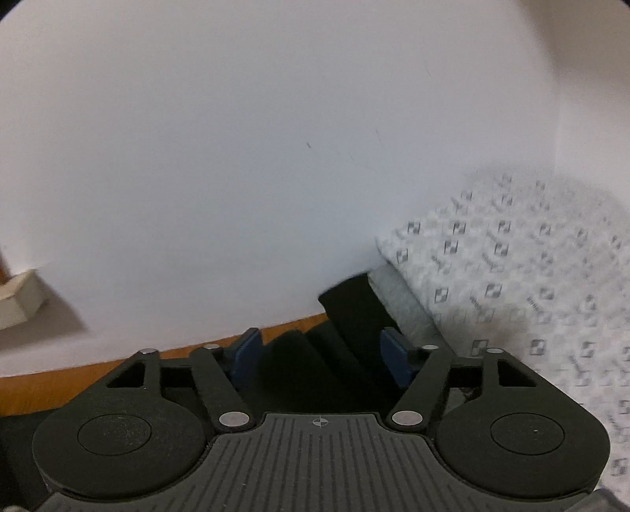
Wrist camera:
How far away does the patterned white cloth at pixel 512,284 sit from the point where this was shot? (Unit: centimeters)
The camera is 14.7 centimeters from the patterned white cloth at pixel 512,284.
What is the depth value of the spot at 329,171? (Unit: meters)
Estimated at 0.190 meters.
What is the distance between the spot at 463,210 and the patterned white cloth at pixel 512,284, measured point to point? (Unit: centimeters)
About 7.2 centimeters, straight-line.
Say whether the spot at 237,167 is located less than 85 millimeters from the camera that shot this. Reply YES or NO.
NO
